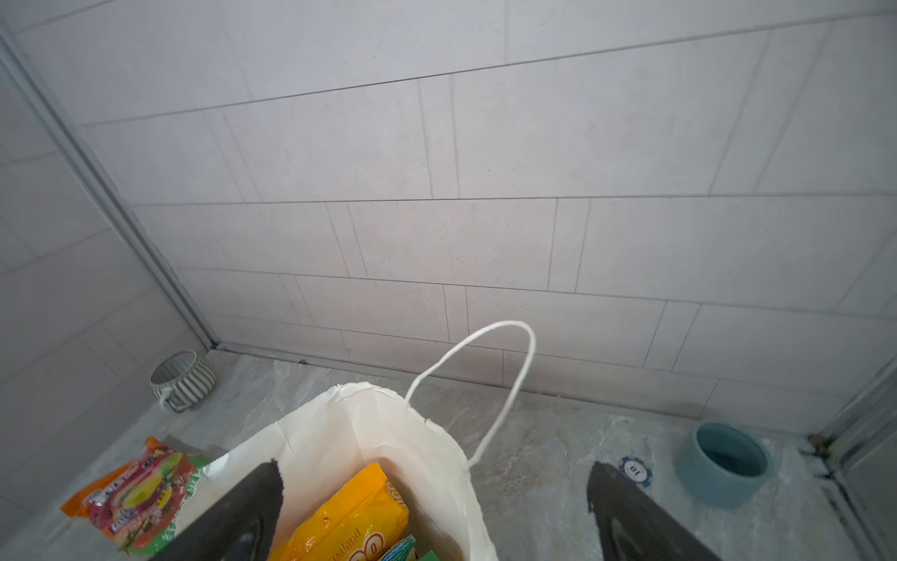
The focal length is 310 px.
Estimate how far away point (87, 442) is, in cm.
60.9
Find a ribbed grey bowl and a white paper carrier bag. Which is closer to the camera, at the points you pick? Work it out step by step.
Ribbed grey bowl: at (182, 378), depth ≈ 60.9 cm
White paper carrier bag: at (359, 425), depth ≈ 31.6 cm
Comparison: 31.6 < 60.9
Closer to the camera: white paper carrier bag
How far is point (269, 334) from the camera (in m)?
0.74
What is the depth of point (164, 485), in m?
0.51
